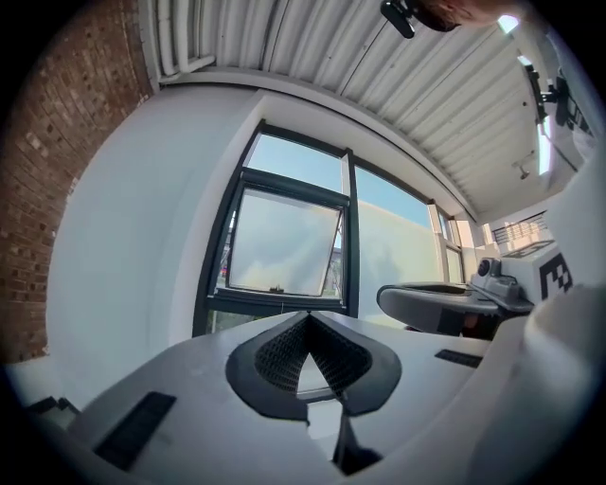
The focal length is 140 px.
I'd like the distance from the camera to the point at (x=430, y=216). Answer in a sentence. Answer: In camera coordinates, the point at (x=430, y=216) has a depth of 69.4 in.
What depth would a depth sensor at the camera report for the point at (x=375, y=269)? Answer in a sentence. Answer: The distance between the lens and the point at (x=375, y=269) is 45.2 in.
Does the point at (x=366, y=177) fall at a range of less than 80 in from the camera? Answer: yes
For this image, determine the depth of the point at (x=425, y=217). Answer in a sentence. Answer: The estimated depth of the point at (x=425, y=217) from the camera is 66.9 in.
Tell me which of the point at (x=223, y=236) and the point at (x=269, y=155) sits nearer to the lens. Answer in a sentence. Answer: In the comparison between the point at (x=223, y=236) and the point at (x=269, y=155), the closer to the camera is the point at (x=223, y=236).
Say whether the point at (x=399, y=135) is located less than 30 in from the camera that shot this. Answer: no
